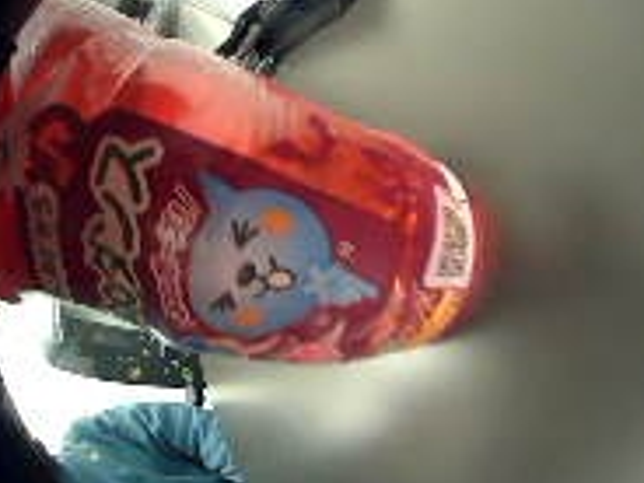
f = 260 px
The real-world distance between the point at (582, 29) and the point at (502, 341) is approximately 10 cm.
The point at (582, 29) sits 4 cm from the camera.
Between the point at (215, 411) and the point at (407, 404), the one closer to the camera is the point at (407, 404).
